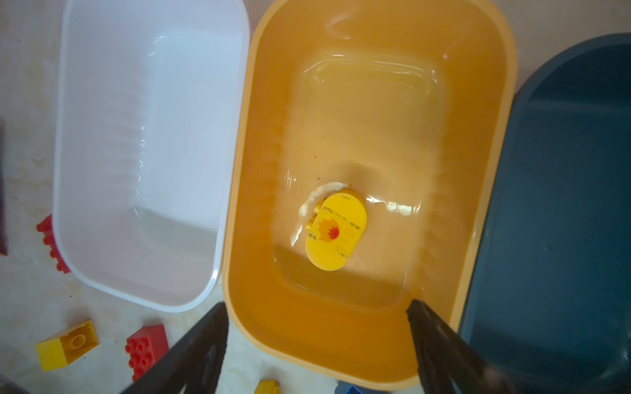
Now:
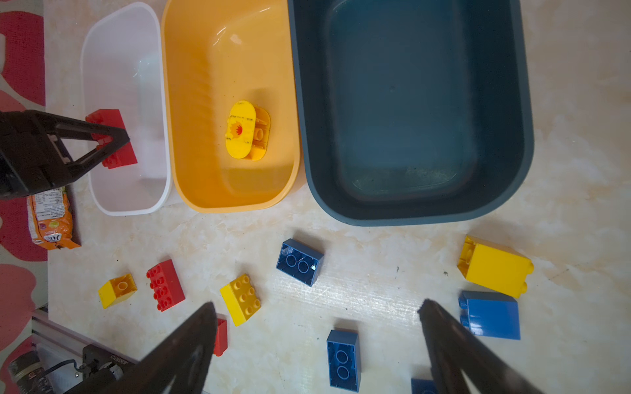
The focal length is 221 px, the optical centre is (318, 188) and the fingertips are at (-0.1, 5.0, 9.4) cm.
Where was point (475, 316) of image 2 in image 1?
out of view
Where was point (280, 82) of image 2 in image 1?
[395, 171]
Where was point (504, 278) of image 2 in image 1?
out of view
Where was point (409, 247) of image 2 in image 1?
out of view
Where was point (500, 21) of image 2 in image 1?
out of view
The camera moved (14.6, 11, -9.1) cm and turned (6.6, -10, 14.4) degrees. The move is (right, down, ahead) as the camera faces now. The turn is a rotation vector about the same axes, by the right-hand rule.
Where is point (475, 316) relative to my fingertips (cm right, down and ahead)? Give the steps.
Match in image 1: out of view, so can't triangulate
Depth ≈ 20.2 cm
Right of the camera ≈ 14.4 cm
Down from the camera ≈ 11.0 cm
Offset = (right, down, depth) - fingertips = (14.4, 11.0, 20.2) - (-0.1, 5.0, 9.4) = (14.5, 6.0, 10.8) cm
Between the fingers? no
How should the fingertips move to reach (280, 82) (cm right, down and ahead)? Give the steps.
Match in image 1: (395, 171)
Lens distortion: small
Corrected for the turn = (395, 171) rotated by (-6.6, 10, -14.4) degrees = (436, 171)
Shift in x = 436 - 280 = 156 px
Pixels from centre = 436 - 318 = 118 px
Depth = (focal length * move right - pixels from centre * move ahead) / shift = (221 * 14.6 - 118 * (-9.1)) / 156 = (3226.6 - (-1073.8)) / 156 = 4300.4 / 156 = 27.6 cm
Right of the camera ≈ -4.7 cm
Down from the camera ≈ -12.5 cm
Offset = (right, down, depth) - fingertips = (-4.7, -12.5, 27.6) - (-0.1, 5.0, 9.4) = (-4.6, -17.5, 18.2) cm
Between the fingers? no
